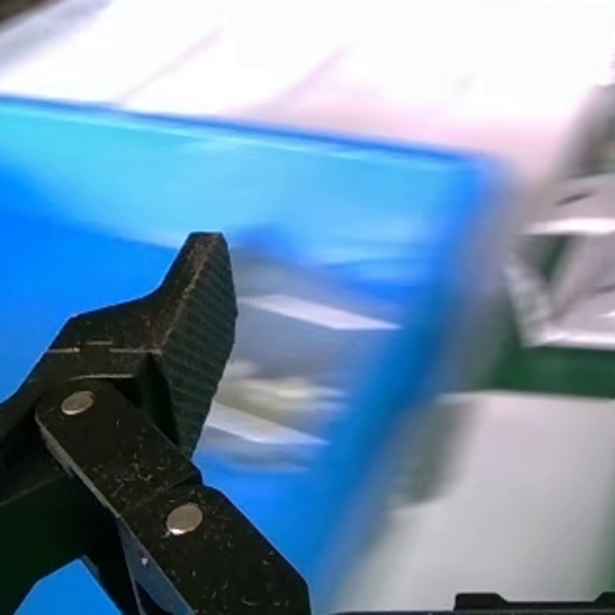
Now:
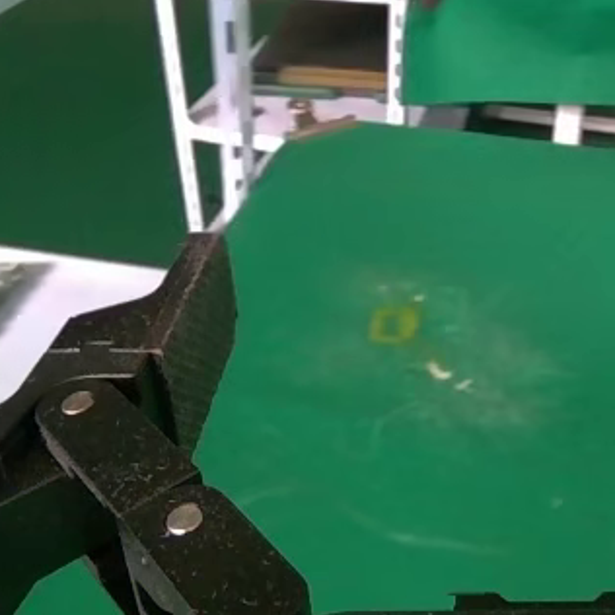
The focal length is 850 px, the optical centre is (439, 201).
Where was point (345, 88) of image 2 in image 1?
out of view
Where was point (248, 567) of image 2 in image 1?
on the gripper
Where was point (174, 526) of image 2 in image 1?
on the gripper
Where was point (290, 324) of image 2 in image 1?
out of view
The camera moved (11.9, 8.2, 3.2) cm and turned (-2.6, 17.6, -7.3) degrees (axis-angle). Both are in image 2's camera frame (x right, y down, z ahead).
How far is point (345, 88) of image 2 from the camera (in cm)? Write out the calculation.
In image 1: out of view, so can't triangulate
Depth: about 170.5 cm
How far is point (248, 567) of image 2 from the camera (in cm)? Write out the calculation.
In image 1: it moves with the camera, so can't triangulate
Depth: about 8.2 cm
